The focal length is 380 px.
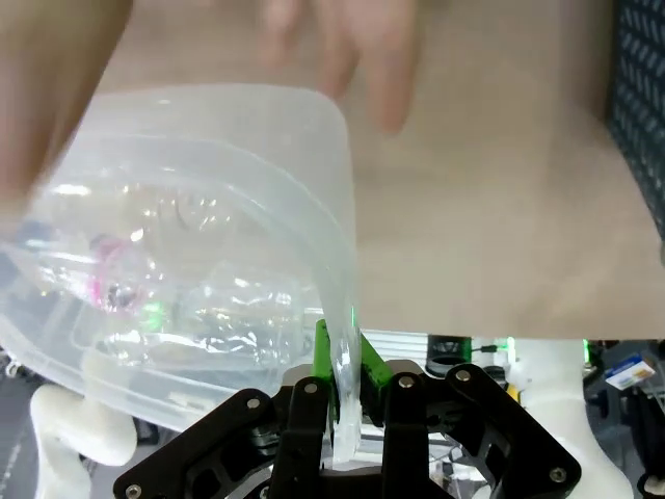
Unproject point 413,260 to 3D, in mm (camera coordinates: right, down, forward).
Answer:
(76, 3, 353)

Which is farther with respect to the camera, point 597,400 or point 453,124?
point 597,400

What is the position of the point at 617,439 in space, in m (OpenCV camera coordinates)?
(1.787, 1.139, 1.680)

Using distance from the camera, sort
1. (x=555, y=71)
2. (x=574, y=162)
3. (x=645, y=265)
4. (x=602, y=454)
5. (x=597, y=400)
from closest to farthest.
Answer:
(x=555, y=71) → (x=574, y=162) → (x=645, y=265) → (x=602, y=454) → (x=597, y=400)

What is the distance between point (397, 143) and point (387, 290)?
0.567 feet

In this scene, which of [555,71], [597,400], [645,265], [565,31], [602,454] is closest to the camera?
[565,31]

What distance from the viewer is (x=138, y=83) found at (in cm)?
26.1

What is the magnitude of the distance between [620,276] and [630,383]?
59.97 inches

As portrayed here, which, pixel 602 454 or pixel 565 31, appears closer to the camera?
pixel 565 31

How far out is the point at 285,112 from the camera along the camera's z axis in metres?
0.260

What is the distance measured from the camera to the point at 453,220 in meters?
0.309

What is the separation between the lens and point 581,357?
49.5 cm

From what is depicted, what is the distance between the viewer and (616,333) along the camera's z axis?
0.376 meters

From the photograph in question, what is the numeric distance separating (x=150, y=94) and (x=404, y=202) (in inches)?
9.12

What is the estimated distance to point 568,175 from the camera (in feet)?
0.821

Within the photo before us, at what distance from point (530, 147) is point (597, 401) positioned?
2.442 meters

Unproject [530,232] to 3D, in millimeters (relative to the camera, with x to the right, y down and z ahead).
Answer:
(172, -22, 299)

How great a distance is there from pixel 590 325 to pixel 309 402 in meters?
0.422

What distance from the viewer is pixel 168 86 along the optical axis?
261mm

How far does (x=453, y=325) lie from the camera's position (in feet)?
1.376

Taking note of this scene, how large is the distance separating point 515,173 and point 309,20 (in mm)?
186

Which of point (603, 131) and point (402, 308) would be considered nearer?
point (603, 131)

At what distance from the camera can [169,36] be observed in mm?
229
